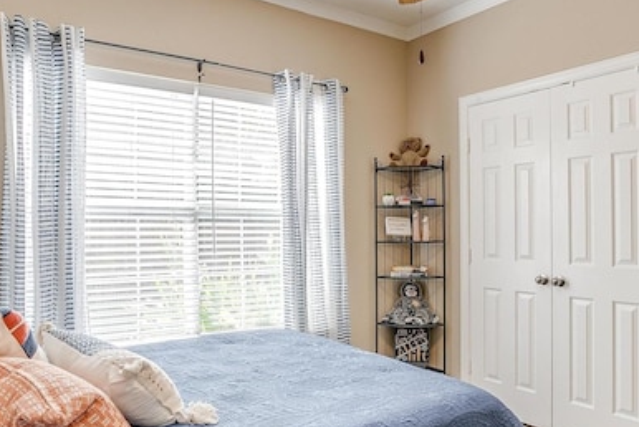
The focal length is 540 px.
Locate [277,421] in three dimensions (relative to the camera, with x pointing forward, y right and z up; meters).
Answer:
(1.54, -0.12, -0.61)

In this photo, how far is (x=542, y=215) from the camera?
323cm

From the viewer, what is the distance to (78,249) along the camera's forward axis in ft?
9.06

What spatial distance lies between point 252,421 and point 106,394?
1.33ft

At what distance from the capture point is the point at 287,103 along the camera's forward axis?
11.4 feet

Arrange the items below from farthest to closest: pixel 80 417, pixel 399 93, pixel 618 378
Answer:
pixel 399 93
pixel 618 378
pixel 80 417

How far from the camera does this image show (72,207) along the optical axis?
2.76 m

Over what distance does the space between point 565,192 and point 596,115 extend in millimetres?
464

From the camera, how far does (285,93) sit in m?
3.48

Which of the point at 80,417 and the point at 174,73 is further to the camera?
the point at 174,73

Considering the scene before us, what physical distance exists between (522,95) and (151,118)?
2.26m

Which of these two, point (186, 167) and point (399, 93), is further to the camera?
point (399, 93)

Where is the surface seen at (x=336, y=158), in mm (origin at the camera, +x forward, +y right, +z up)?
(3664, 123, 369)

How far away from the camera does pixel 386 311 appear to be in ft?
13.1

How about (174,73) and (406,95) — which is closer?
(174,73)

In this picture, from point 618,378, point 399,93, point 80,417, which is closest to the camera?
point 80,417

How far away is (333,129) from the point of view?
144 inches

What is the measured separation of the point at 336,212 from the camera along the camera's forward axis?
3636mm

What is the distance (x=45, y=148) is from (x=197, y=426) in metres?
1.81

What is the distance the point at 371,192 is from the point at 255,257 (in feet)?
3.45

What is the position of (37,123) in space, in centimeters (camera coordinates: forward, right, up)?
(270, -135, 43)

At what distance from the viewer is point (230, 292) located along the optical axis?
3.33m

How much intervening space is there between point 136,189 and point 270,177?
2.78 feet
